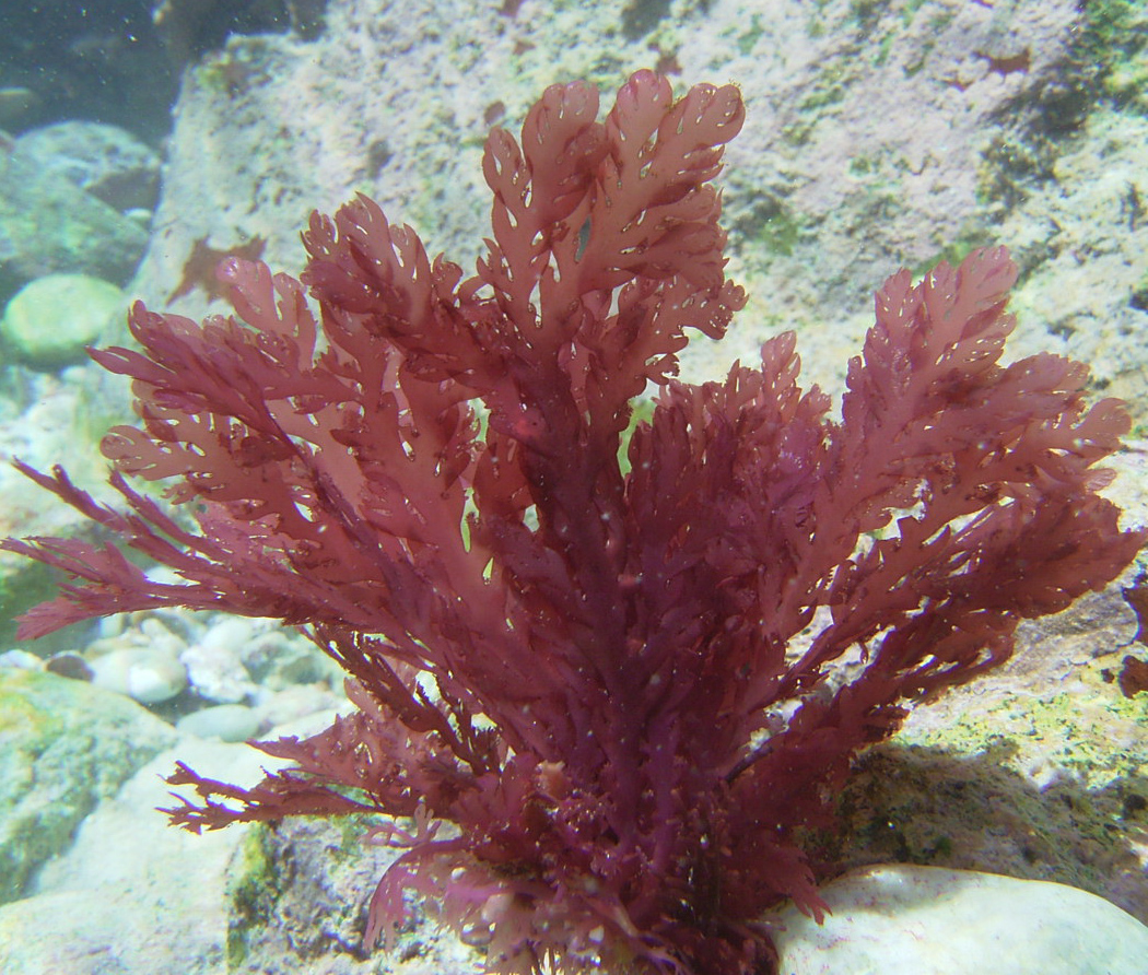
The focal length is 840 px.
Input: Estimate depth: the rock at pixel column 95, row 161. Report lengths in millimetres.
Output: ~724 mm
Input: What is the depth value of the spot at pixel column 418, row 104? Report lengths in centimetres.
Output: ~33.7 cm
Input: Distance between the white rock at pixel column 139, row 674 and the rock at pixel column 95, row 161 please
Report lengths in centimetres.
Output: ~53.8 cm
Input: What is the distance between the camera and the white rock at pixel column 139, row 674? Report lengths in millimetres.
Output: ~392 mm
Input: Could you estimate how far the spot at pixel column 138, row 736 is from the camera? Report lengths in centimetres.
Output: ~34.0 cm
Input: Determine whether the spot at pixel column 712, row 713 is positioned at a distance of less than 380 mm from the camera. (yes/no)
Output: yes
